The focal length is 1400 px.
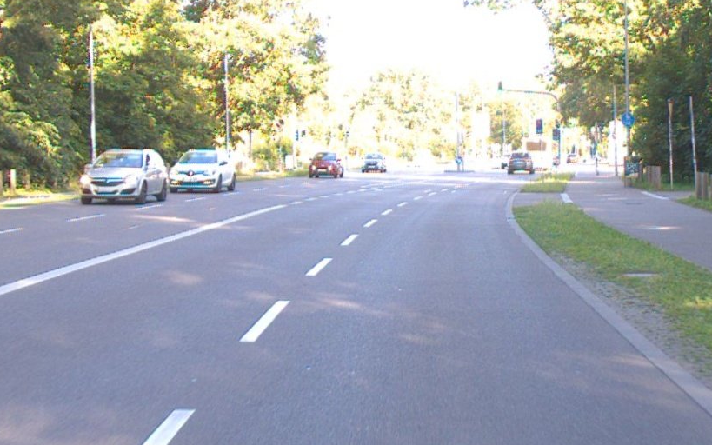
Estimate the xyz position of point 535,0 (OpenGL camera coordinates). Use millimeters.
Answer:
(9526, 11194, -73408)

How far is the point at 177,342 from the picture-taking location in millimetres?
11202

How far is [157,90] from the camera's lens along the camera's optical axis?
76178 millimetres

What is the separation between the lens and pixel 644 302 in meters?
14.2

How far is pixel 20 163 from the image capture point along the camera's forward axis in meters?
51.1

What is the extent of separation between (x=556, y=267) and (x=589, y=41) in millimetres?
54652

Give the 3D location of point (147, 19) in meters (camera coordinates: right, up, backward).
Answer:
(-10.19, 9.47, -68.91)

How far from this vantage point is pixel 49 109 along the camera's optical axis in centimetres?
5514

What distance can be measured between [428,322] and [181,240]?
11641 millimetres

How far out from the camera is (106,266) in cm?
1823

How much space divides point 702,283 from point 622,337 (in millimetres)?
4493

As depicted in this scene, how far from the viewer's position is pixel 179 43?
78.3 m

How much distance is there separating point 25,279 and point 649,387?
9176 millimetres

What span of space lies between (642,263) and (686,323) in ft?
20.0

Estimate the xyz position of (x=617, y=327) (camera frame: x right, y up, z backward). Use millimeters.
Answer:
(2310, -884, -12360)

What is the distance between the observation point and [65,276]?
1671 cm

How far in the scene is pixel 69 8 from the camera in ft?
165
